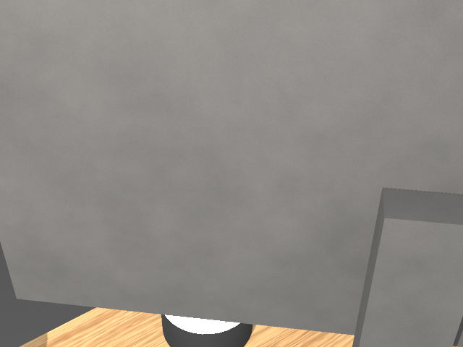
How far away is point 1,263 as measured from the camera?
60.64 inches

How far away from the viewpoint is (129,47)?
1.097 ft

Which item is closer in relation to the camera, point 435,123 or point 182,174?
point 435,123

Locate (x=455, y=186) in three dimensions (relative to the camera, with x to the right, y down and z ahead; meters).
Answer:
(0.122, 0.007, 0.361)

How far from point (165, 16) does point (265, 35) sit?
1.95 inches

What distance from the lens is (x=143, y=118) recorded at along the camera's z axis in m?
0.36

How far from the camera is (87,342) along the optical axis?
62.4 cm

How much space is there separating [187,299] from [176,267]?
3.1cm

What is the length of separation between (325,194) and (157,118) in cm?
10.4

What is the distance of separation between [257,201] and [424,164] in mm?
96

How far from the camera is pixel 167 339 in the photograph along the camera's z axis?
62.0cm

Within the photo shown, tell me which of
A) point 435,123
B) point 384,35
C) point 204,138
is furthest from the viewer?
point 204,138

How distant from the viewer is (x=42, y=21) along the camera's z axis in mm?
332

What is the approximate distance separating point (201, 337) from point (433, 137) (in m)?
0.32

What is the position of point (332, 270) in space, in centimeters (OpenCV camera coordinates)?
(6.3, 6.1, 41.2)

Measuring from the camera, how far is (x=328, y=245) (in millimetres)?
399

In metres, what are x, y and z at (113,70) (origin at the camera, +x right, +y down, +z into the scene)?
(-0.061, -0.054, 0.344)

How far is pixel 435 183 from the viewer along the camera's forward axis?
1.185 ft

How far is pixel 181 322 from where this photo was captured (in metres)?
0.58

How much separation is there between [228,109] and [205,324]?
28.2 centimetres

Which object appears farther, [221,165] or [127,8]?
[221,165]

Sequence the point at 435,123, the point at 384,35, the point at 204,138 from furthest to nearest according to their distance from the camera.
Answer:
1. the point at 204,138
2. the point at 435,123
3. the point at 384,35
